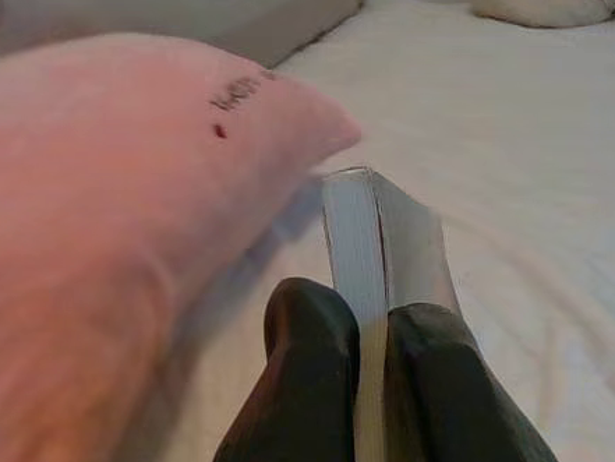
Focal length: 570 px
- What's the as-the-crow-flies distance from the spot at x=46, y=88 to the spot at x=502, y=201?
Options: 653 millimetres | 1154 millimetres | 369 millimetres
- 369 millimetres
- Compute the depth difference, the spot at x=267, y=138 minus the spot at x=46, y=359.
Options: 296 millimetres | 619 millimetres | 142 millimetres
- 142 millimetres
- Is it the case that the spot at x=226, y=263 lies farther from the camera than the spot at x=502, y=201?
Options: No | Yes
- No
